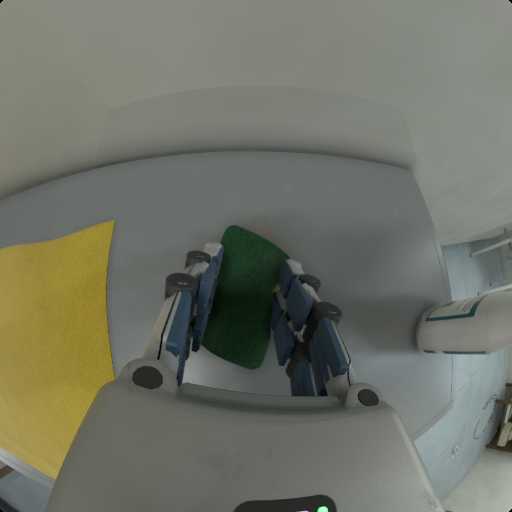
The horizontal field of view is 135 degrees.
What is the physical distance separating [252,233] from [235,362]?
3.84 inches

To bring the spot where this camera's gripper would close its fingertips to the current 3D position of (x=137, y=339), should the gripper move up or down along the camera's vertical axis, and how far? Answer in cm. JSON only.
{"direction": "down", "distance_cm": 4.7}

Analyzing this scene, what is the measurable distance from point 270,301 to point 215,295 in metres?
0.041

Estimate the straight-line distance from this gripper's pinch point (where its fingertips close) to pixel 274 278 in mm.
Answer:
27

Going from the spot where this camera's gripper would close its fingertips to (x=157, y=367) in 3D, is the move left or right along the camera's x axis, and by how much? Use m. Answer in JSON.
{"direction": "left", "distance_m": 0.019}

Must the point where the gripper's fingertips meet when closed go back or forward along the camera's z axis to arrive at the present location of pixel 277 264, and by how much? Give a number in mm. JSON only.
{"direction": "forward", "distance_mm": 18}

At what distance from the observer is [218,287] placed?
0.505ft

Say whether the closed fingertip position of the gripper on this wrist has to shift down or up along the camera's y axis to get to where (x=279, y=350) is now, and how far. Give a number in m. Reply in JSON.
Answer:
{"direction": "down", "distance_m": 0.033}

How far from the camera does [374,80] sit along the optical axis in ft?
0.450

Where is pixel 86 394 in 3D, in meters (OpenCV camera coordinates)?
(-0.160, 0.131, 0.130)

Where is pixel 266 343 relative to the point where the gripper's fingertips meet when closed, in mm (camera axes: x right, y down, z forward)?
(14, 38, 2)

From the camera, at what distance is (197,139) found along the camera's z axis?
20.3 cm

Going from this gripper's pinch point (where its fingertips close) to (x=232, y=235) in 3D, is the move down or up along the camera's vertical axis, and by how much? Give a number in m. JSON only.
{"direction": "up", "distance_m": 0.041}

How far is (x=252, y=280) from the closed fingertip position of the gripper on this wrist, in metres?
0.014

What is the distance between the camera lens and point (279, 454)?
0.099 ft

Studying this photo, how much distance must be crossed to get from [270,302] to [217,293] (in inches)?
1.55

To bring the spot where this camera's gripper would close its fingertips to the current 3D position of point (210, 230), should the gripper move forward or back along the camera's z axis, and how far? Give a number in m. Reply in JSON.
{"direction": "forward", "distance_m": 0.050}

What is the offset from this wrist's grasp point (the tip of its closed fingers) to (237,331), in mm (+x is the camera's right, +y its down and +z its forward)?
(-7, 28, -1)

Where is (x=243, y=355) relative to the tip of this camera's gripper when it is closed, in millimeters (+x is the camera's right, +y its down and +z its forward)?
(-3, 45, -4)

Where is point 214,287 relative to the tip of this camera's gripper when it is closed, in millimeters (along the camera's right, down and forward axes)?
(-24, -3, 6)
